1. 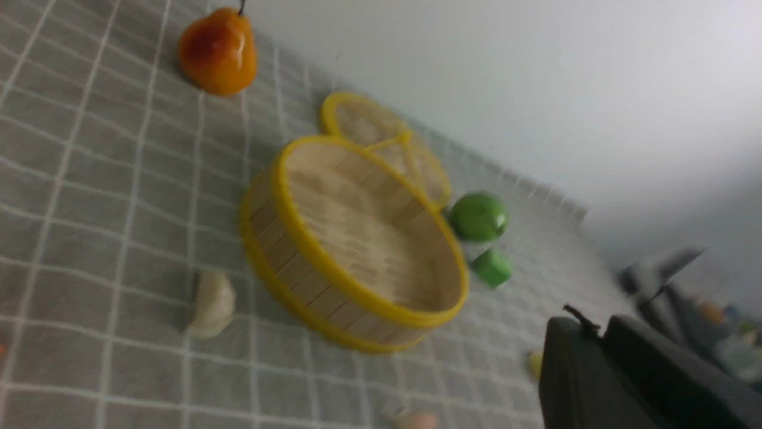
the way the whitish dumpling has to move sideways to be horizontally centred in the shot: right.
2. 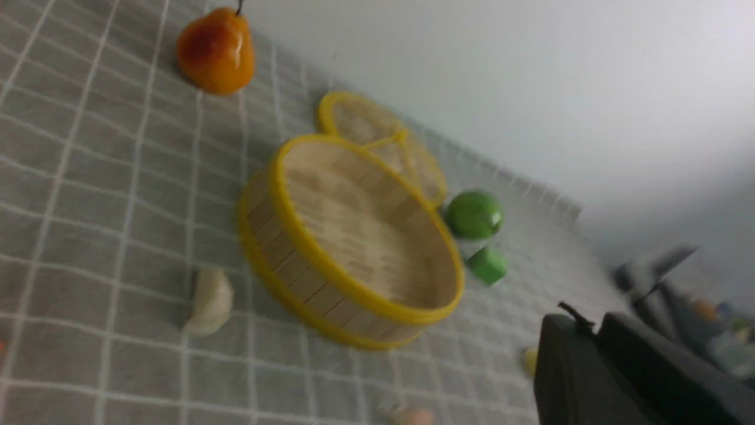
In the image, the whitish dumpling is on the left.
